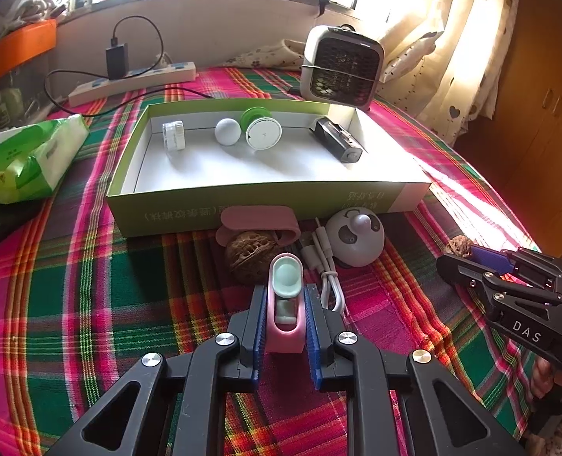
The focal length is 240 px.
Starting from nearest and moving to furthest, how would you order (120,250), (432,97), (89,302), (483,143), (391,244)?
(89,302), (120,250), (391,244), (432,97), (483,143)

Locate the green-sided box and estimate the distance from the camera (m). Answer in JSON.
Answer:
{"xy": [245, 207], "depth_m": 0.139}

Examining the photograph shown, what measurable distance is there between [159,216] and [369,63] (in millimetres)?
340

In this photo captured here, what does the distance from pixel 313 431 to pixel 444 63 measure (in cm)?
92.0

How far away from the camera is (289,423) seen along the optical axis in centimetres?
8.6

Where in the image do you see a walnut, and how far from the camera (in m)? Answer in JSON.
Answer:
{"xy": [249, 255], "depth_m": 0.120}

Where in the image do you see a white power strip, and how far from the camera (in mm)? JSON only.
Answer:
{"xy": [135, 81], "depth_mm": 312}

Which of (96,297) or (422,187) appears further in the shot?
(422,187)

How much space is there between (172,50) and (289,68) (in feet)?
0.943

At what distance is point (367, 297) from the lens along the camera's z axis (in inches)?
5.46

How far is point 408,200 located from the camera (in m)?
0.190

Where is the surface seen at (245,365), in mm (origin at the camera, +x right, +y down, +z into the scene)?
(-11, 44, 68)

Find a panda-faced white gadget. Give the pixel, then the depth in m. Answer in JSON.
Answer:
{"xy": [357, 236], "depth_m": 0.148}

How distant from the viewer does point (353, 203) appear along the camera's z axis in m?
0.170

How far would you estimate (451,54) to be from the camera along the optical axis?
47.5 cm

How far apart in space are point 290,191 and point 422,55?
630 mm

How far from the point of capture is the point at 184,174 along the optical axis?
0.183 m

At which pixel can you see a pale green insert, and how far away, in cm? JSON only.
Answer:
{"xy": [284, 297], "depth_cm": 10.9}

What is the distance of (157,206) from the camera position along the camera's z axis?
123mm

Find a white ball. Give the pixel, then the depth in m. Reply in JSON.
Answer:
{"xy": [227, 132], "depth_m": 0.207}

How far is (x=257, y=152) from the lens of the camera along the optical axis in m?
0.218

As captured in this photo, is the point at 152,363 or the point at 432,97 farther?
the point at 432,97

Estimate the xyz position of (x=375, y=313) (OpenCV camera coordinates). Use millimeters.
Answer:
(57, 52, 132)
